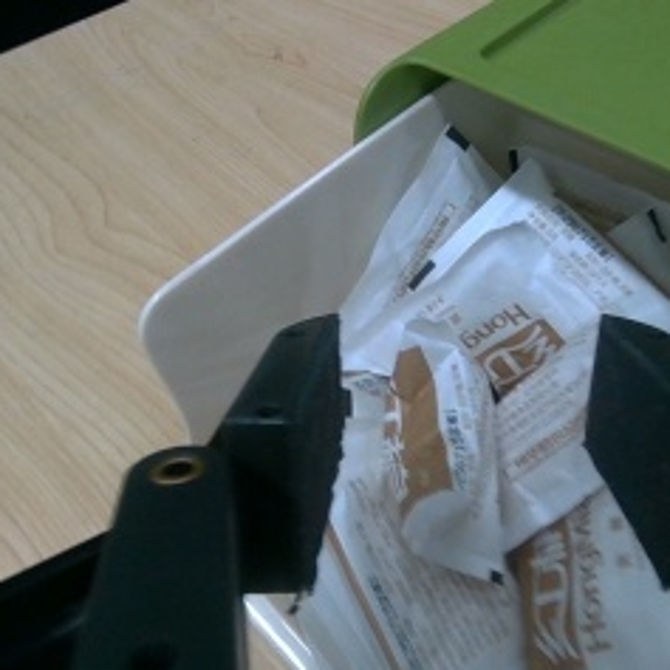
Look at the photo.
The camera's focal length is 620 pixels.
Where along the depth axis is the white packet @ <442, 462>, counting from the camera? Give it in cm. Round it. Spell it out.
Thirteen centimetres
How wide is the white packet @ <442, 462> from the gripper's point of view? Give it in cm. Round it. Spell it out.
Two centimetres
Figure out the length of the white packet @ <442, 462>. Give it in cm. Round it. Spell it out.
Five centimetres
